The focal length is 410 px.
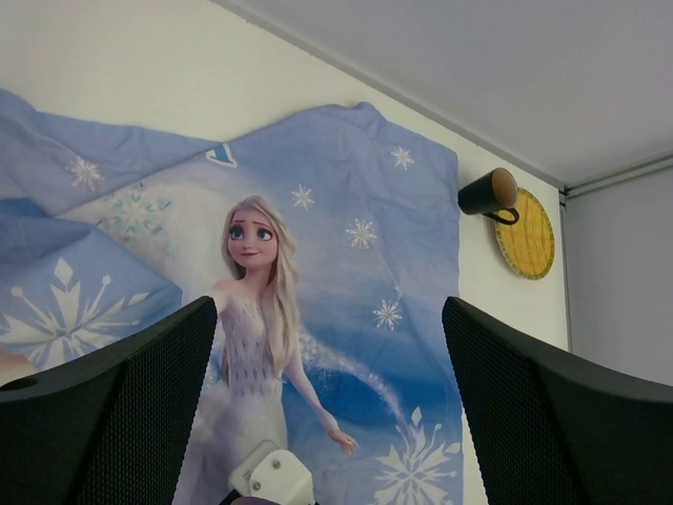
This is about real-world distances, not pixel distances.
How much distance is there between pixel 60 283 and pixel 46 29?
0.945 ft

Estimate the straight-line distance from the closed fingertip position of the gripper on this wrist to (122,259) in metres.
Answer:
0.252

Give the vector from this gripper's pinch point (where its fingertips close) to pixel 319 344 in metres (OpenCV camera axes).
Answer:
(-0.019, 0.092, 0.357)

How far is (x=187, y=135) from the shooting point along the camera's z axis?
0.474 meters

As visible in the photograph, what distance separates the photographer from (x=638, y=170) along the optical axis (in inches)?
33.13

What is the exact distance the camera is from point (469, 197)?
2.261ft

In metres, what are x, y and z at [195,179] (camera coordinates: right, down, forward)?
(-0.156, -0.082, 0.450)

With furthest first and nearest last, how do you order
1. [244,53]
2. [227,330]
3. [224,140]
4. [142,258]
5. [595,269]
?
[595,269]
[244,53]
[224,140]
[227,330]
[142,258]

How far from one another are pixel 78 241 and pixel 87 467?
29.5cm

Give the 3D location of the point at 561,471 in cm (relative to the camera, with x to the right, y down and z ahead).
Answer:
(4.1, 4.0, 7.5)

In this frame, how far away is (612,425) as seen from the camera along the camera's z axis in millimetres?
60

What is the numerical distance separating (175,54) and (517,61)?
0.478 metres

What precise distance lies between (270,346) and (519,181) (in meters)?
0.631

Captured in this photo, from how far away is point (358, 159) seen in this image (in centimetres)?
59.3

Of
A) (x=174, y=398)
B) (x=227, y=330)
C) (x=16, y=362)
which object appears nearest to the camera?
(x=174, y=398)

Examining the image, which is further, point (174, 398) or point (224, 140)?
point (224, 140)

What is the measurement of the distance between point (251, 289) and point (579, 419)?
1.421 feet

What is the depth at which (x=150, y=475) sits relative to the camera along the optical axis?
3.75 inches

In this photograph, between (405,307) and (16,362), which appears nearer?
(16,362)

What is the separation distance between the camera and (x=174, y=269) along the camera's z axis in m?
0.428

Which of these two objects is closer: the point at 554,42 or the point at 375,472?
the point at 375,472

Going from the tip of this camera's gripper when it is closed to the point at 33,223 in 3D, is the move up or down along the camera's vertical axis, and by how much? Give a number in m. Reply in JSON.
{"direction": "up", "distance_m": 0.043}

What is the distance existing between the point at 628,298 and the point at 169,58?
909mm

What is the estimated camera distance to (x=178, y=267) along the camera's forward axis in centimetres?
43.0

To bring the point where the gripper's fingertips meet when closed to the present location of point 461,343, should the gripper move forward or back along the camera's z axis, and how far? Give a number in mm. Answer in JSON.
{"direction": "back", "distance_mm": 18}

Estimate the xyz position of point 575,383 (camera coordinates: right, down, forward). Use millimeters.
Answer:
(42, 23, 73)

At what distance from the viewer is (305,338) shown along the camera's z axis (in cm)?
50.2
